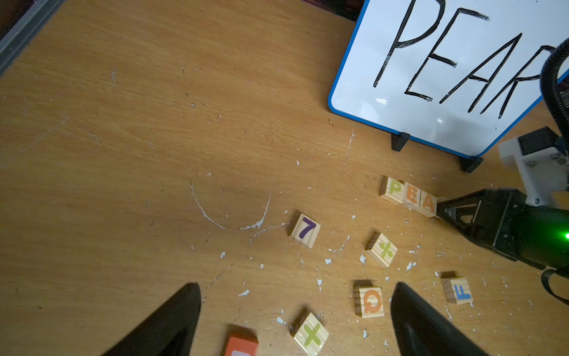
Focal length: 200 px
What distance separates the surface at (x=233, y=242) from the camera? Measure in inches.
Approx. 9 inches.

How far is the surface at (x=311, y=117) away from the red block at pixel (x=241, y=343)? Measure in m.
Approx. 0.29 metres.

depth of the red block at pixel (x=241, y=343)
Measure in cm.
Approx. 19 centimetres.

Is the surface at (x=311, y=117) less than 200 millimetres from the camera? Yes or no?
No.

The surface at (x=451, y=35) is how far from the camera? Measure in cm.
Approx. 25 centimetres.

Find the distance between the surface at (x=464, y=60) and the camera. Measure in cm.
Approx. 27 centimetres.

